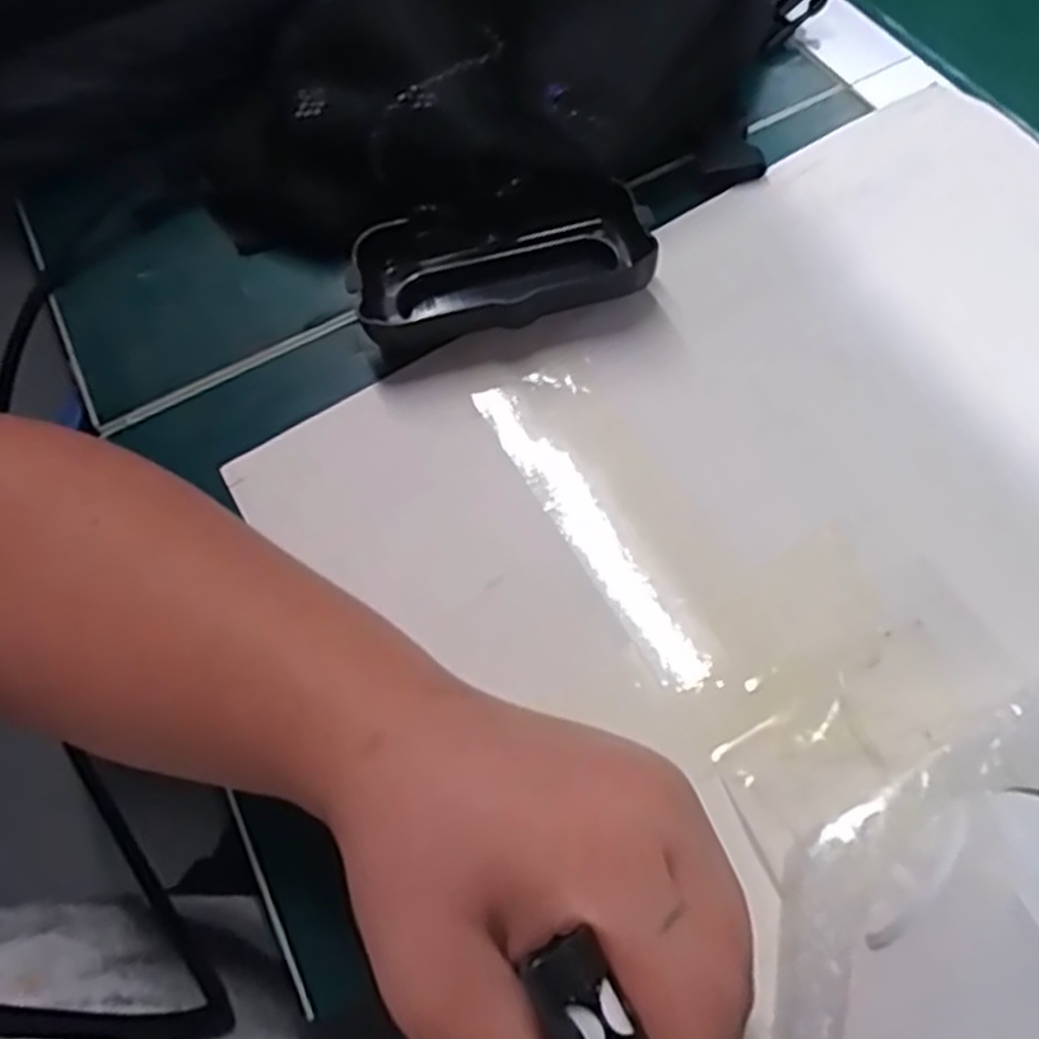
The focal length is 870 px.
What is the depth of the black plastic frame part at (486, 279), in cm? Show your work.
Edges: (355, 308), (641, 217)
Real span ≈ 11.7 cm
Apparent span = √((641 − 355)² + (308 − 217)²) = 300 px
Depth = focal length × real span ÷ apparent span = 870 × 11.7 ÷ 300 = 33.9 cm
